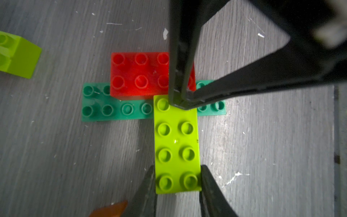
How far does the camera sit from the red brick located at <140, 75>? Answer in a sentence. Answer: Relative to the camera, the red brick located at <140, 75> sits at a depth of 9.0 cm.
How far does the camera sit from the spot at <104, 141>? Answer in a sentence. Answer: Relative to the camera, the spot at <104, 141> sits at a depth of 11.8 cm.
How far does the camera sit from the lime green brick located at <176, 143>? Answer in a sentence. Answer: Relative to the camera, the lime green brick located at <176, 143> sits at a depth of 8.4 cm.
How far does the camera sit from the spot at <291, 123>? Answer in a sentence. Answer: Relative to the camera, the spot at <291, 123> sits at a depth of 13.6 cm.
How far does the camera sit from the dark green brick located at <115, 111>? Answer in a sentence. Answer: Relative to the camera, the dark green brick located at <115, 111> sits at a depth of 10.5 cm.
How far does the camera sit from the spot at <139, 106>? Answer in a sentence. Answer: Relative to the camera, the spot at <139, 106> sits at a depth of 10.6 cm.
